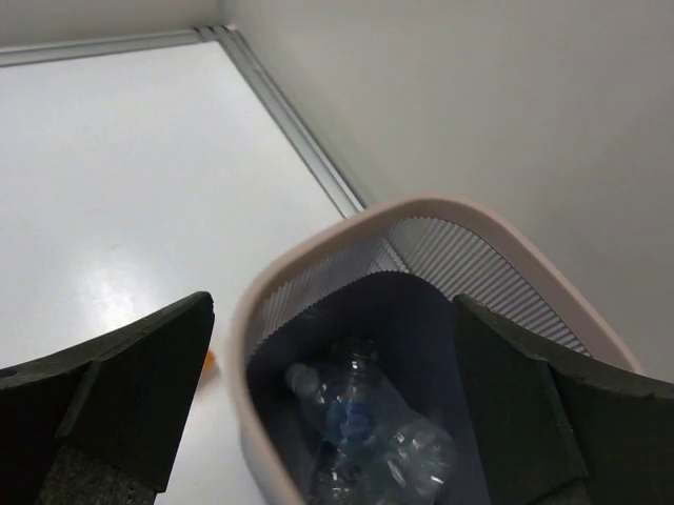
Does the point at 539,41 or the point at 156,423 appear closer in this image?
the point at 156,423

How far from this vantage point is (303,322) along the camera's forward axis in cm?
37.7

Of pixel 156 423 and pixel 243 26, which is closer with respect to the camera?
pixel 156 423

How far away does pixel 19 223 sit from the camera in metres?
0.516

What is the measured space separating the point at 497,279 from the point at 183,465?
373 millimetres

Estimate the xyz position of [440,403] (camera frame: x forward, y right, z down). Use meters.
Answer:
(0.464, 0.106, 0.174)

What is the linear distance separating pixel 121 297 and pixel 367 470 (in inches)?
13.89

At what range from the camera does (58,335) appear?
0.464 m

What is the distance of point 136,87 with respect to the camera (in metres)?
0.682

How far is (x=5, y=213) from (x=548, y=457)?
25.57 inches

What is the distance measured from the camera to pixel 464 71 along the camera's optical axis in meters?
0.437

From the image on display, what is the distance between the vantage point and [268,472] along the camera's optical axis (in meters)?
0.187

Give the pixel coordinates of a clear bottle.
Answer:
[384,442]

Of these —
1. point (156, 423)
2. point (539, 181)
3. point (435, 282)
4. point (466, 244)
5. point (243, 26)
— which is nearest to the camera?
point (156, 423)

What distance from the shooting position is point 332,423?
1.472ft

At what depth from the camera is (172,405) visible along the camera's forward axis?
0.381ft

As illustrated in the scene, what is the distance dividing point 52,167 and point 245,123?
0.963 ft

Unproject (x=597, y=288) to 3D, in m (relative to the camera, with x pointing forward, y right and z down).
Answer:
(0.404, 0.248, 0.039)
